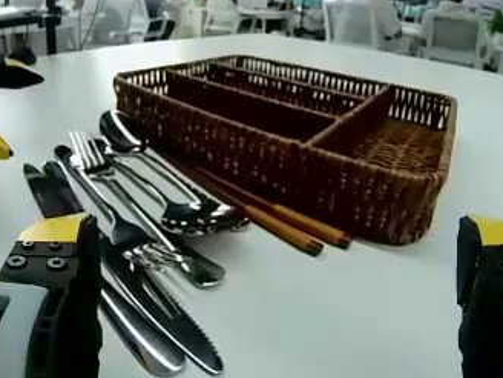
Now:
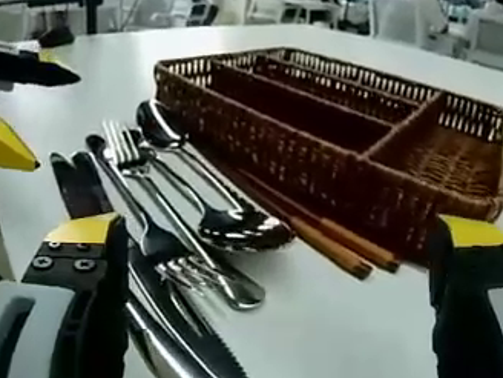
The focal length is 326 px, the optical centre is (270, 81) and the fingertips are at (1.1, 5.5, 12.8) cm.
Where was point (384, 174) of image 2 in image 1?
[326, 159]
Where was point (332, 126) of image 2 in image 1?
[281, 123]
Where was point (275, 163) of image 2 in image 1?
[228, 159]
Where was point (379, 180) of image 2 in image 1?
[324, 166]
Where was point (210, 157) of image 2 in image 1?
[170, 159]
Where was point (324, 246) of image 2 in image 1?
[278, 229]
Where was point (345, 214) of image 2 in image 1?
[296, 199]
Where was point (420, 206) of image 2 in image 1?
[363, 187]
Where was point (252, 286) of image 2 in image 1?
[212, 267]
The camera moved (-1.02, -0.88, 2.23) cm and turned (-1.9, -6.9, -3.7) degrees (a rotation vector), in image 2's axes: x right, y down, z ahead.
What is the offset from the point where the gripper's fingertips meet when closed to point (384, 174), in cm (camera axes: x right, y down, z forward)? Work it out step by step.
Same point in image 1: (326, 159)
Lens distortion: too large to triangulate
Estimated depth ~ 18.1 cm
Right of the camera ~ 6.8 cm
Down from the camera ~ 5.5 cm
From the fingertips = (right, down, depth) - fingertips = (6.8, 5.5, 18.1) - (1.1, 5.5, 12.8) = (5.7, 0.0, 5.3) cm
Between the fingers? no
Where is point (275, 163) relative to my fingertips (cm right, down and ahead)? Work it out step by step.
Same point in image 1: (228, 159)
Lens distortion: small
Corrected for the turn = (228, 159) rotated by (1.9, 6.9, 3.7) degrees = (263, 145)
Shift in y = 145 - 163 = -18 px
Pixels from centre = 145 - 81 = 64 px
Depth = (focal length * move down - pixels from centre * move ahead) / shift = (326 * (-0.88) - 64 * 2.23) / (-18) = (-286.88 - 142.72) / (-18) = -429.6 / (-18) = 23.9 cm
Right of the camera = (x - centre x) * depth / focal length = (275 - 270) * 23.9 / 326 = 0.4 cm
Down from the camera = (y - centre y) * depth / focal length = (163 - 81) * 23.9 / 326 = 6.0 cm
From the fingertips = (right, down, depth) - fingertips = (0.4, 6.0, 23.9) - (1.1, 5.5, 12.8) = (-0.7, 0.5, 11.1) cm
Between the fingers? no
